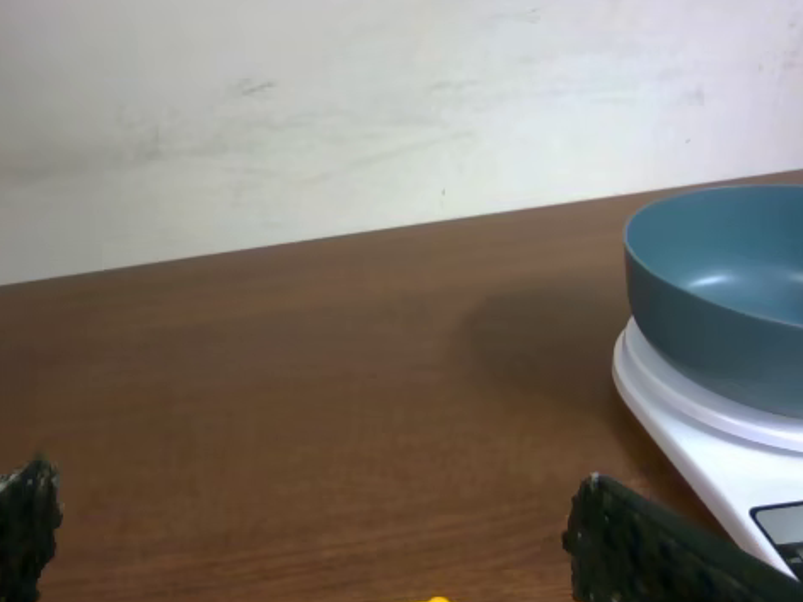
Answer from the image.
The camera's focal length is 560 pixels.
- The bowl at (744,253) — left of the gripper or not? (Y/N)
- N
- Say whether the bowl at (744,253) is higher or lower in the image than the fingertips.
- higher
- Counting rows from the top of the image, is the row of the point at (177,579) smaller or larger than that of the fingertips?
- larger
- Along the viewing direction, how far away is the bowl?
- 34.9 centimeters
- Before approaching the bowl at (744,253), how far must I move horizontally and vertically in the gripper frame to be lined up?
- 26.8 centimeters to the right / 5.3 centimeters down
